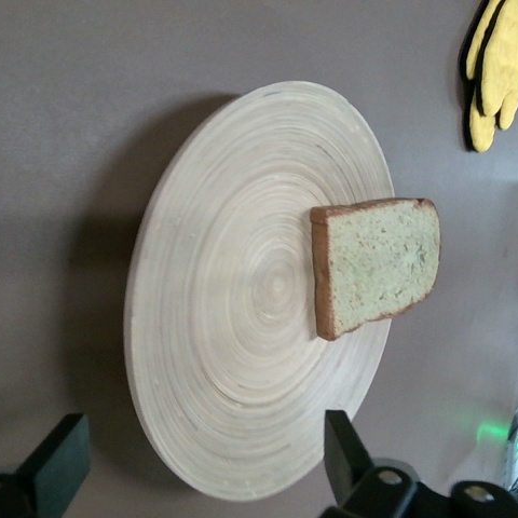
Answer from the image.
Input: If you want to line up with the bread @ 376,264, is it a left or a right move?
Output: right
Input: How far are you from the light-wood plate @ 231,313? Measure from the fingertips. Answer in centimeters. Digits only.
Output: 13.9
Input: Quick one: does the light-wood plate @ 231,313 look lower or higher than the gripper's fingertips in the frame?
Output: higher
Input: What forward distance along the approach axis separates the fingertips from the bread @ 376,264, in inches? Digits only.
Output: 8.3
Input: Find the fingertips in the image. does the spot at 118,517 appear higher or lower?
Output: lower
